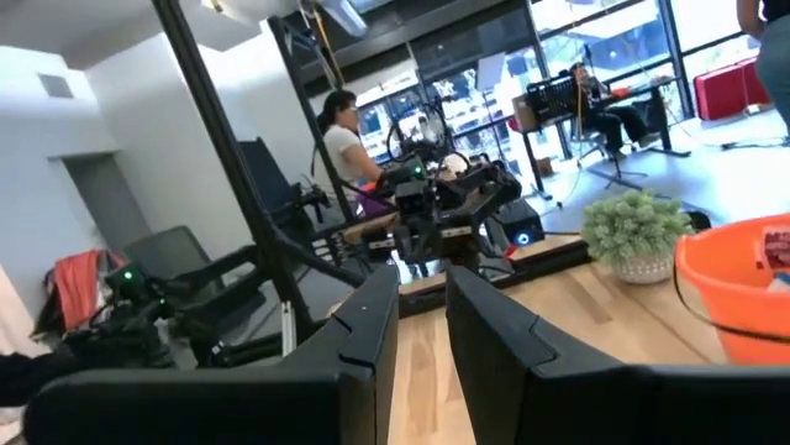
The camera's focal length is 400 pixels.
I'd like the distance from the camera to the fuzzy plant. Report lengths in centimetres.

57.8

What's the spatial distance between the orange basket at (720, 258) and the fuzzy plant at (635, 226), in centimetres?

15.8

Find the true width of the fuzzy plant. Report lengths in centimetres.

10.2

